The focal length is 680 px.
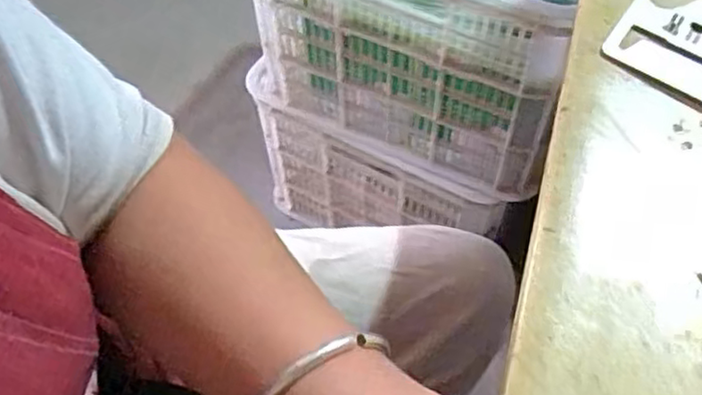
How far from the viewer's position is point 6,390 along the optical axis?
24.7 centimetres

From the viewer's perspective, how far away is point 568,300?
0.341 m

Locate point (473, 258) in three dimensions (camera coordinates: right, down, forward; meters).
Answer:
(0.110, 0.053, 0.614)

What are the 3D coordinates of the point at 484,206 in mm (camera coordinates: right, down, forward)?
(177, 10, 899)

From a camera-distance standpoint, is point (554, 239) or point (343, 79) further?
point (343, 79)

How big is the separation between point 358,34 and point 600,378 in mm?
525

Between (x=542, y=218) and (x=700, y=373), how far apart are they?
4.06 inches

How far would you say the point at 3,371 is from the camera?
0.245 metres

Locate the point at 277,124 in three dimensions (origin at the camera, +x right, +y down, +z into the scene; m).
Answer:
(-0.106, -0.109, 1.005)

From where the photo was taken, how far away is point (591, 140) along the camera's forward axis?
0.392 meters

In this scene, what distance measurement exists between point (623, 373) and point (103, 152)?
0.257 meters

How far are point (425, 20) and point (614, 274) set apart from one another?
42.3 cm

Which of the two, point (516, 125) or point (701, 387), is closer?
point (701, 387)

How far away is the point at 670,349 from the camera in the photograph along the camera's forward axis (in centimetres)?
33.1

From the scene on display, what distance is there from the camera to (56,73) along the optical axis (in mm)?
282

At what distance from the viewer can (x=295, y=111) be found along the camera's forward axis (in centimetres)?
95.2

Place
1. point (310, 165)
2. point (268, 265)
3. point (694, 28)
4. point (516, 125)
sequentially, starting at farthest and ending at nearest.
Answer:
1. point (310, 165)
2. point (516, 125)
3. point (694, 28)
4. point (268, 265)

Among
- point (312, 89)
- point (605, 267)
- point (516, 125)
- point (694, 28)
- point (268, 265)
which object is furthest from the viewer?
point (312, 89)

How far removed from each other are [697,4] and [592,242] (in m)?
0.213

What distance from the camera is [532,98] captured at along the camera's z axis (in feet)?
2.330

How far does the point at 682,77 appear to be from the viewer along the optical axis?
1.372 feet

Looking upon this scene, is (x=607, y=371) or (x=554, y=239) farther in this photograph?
(x=554, y=239)

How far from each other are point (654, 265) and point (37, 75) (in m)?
0.304
